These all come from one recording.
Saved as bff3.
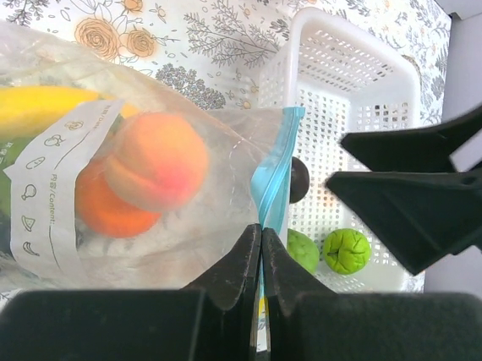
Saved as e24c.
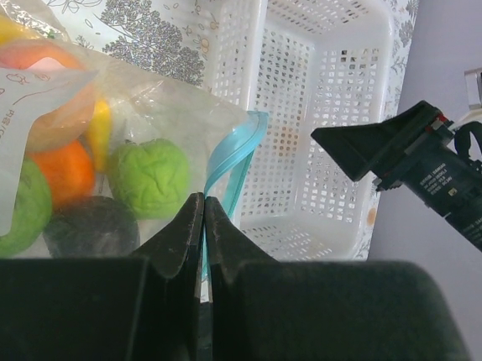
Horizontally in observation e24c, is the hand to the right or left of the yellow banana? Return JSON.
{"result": "right"}

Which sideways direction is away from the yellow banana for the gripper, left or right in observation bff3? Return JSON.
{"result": "right"}

